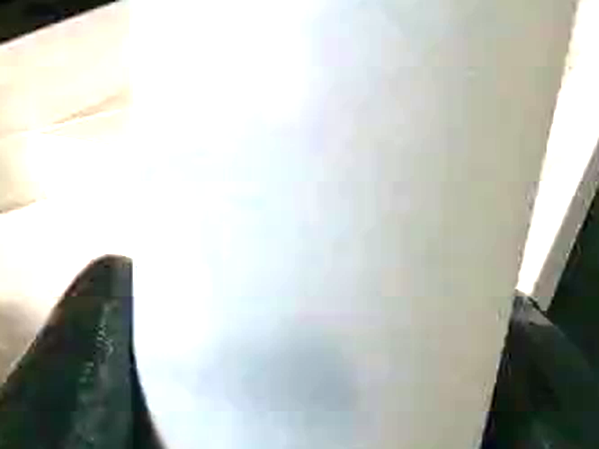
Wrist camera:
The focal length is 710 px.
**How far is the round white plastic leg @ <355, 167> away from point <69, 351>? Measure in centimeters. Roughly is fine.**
4 cm

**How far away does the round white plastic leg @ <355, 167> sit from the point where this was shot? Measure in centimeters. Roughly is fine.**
The depth is 6 cm.

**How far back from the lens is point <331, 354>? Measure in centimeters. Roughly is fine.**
About 6 cm from the camera.

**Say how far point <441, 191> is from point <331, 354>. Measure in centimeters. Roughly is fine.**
Somewhere around 2 cm.

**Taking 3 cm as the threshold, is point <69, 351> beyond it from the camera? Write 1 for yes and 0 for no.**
1

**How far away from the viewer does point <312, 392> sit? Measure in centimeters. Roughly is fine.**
7 cm from the camera.

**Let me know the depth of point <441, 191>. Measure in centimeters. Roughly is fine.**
Estimated at 6 cm.

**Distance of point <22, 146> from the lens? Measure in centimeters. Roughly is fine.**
I'd estimate 34 cm.

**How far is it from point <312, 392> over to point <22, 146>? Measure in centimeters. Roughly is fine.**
roughly 31 cm

